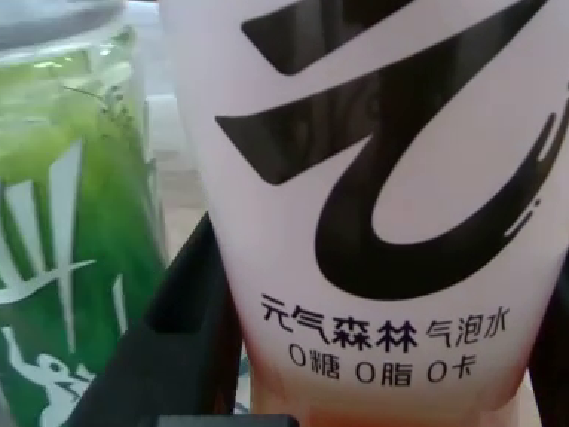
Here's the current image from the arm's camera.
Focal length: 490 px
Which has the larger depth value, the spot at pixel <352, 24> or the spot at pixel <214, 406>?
As for the spot at pixel <352, 24> and the spot at pixel <214, 406>, the farther away is the spot at pixel <214, 406>.
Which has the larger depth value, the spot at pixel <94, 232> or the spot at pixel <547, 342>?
As for the spot at pixel <94, 232> and the spot at pixel <547, 342>, the farther away is the spot at pixel <94, 232>.
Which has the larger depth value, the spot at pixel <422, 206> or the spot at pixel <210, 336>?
As for the spot at pixel <422, 206> and the spot at pixel <210, 336>, the farther away is the spot at pixel <210, 336>.
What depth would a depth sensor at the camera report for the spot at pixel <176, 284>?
In camera coordinates, the spot at pixel <176, 284> has a depth of 3.6 in.
